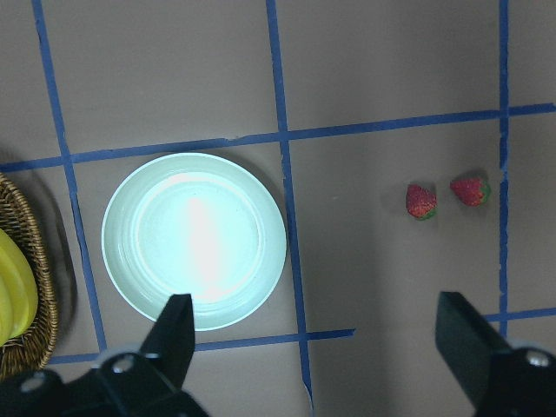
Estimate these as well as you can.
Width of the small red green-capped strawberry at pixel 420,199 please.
About 3.1 cm, judging by the image.

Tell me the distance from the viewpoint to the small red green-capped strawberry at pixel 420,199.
It's roughly 43.1 cm from the lens.

